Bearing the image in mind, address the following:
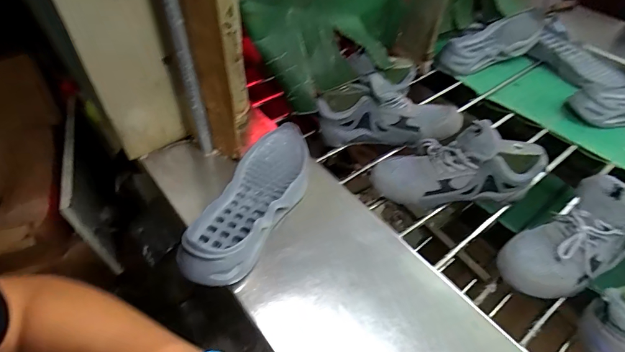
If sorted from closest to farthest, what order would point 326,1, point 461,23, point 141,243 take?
point 326,1
point 141,243
point 461,23

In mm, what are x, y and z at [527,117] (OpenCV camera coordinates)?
(464, -125, 788)

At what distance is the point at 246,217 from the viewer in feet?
1.720

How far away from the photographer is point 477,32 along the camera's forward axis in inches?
36.92

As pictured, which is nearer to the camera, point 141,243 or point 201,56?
point 201,56

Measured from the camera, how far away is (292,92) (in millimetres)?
665

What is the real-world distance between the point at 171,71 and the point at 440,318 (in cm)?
50.7

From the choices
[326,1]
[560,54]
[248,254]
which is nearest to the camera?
[248,254]

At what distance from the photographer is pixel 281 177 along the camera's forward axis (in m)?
0.585

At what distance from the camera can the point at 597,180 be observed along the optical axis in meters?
0.491

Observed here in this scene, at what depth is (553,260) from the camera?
496mm

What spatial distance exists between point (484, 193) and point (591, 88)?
1.337 ft

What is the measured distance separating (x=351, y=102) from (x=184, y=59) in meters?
0.289

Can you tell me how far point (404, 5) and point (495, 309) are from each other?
0.689 meters

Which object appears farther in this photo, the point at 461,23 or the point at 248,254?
the point at 461,23

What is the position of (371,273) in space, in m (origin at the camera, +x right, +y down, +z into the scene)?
(0.082, 0.134, 0.503)

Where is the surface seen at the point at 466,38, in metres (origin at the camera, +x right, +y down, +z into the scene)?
(0.389, -0.348, 0.926)

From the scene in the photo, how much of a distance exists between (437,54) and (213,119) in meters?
0.615

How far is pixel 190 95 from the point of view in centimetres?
54.8

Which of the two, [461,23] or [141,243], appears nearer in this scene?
[141,243]

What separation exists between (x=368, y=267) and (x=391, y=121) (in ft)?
0.919

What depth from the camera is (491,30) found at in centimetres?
94.3

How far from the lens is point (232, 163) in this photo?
627 millimetres
